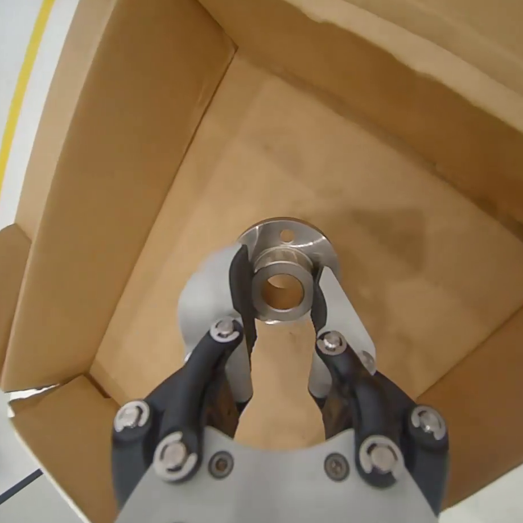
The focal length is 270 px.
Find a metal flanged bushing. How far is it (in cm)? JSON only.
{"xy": [286, 251], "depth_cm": 12.1}
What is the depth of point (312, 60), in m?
0.11
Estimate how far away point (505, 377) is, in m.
0.11
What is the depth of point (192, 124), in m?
0.17
